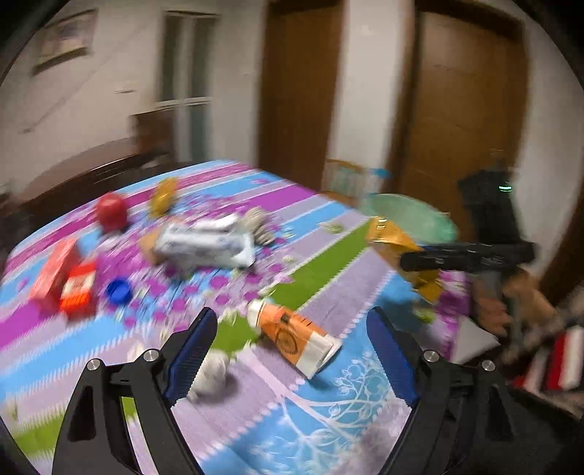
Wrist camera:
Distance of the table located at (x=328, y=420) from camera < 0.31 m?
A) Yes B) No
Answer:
A) Yes
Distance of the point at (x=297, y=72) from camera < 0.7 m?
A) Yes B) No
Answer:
B) No
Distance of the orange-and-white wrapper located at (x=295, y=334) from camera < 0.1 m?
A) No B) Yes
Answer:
A) No
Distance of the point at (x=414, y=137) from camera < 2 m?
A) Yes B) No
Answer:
A) Yes
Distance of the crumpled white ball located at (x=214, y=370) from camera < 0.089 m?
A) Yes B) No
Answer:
B) No
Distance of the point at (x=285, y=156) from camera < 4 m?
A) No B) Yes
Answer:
B) Yes
